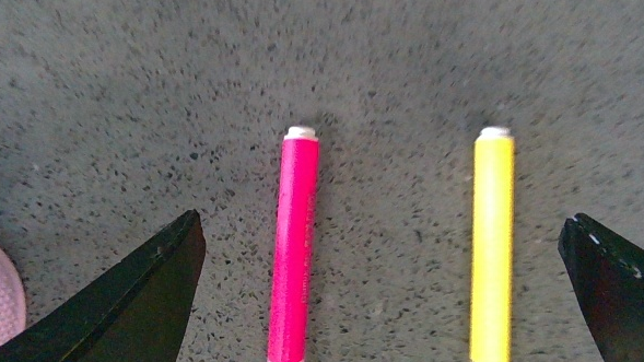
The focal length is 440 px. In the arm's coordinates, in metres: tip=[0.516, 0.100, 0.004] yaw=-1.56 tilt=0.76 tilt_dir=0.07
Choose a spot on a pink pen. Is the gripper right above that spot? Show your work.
Pink pen: at (300, 147)
Going straight down, the gripper lands at: (364, 228)
Gap right in the picture ≈ -0.027 m
Gap up in the picture ≈ 0.033 m
Picture right, in the arm's axes = (cos(yaw), sin(yaw)) = (cos(-1.56), sin(-1.56)) = (0.011, -1.000)
Picture up, in the arm's axes = (-sin(yaw), cos(yaw)) = (1.000, 0.011)
Move = gap right * picture right + gap up * picture up = -0.027 * (0.011, -1.000) + 0.033 * (1.000, 0.011) = (0.033, 0.027) m
Goal = tip + move = (0.516, 0.100) + (0.033, 0.027) = (0.549, 0.127) m
Distance to move = sqrt(0.033^2 + 0.027^2) = 0.043 m
Lined up (within 0.02 m)? 0.043 >= 0.02, so no
